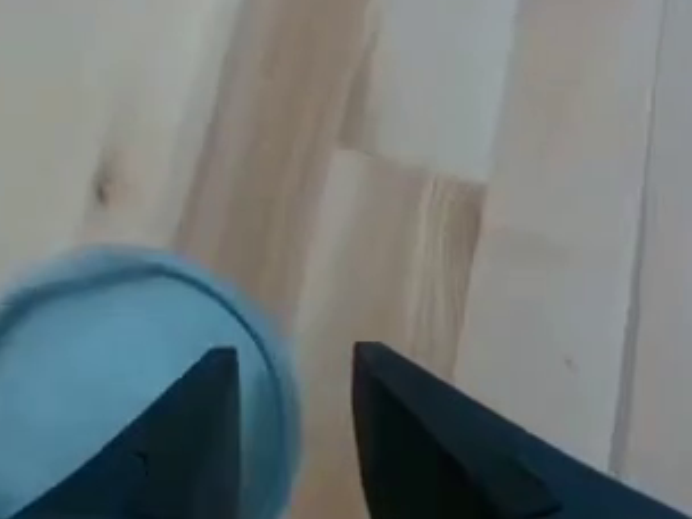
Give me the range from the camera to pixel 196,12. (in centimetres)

20.7 centimetres

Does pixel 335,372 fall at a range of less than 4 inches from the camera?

no

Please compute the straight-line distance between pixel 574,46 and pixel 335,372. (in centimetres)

12.0 centimetres

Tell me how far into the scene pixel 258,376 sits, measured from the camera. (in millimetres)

185 millimetres

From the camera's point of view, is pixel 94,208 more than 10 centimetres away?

yes

